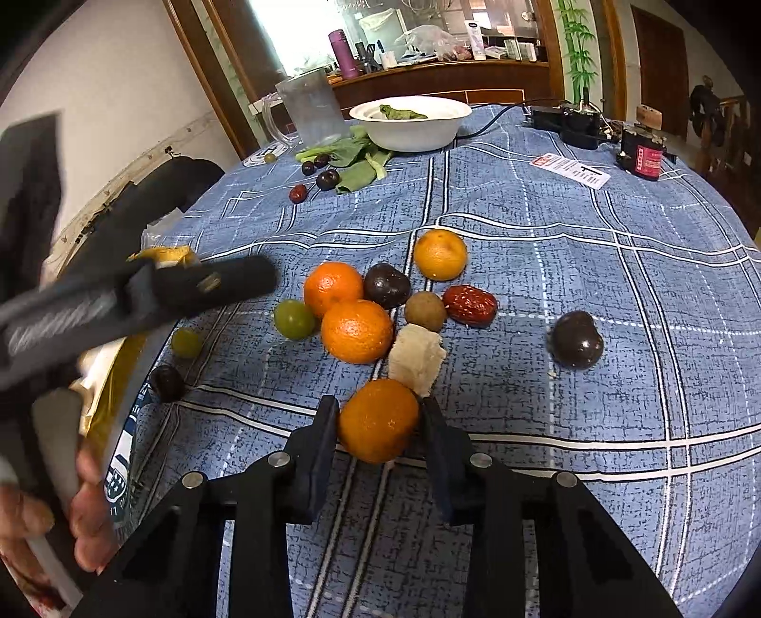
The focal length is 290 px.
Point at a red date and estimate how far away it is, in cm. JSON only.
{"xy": [470, 305], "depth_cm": 14.1}
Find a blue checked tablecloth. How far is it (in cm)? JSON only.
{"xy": [619, 295], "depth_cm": 13.2}
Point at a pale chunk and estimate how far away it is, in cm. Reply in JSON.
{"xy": [419, 354], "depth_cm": 11.9}
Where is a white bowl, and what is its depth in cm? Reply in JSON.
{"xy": [412, 126], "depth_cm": 25.9}
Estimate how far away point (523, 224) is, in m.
0.19
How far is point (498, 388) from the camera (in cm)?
12.5
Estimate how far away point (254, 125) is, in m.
1.19
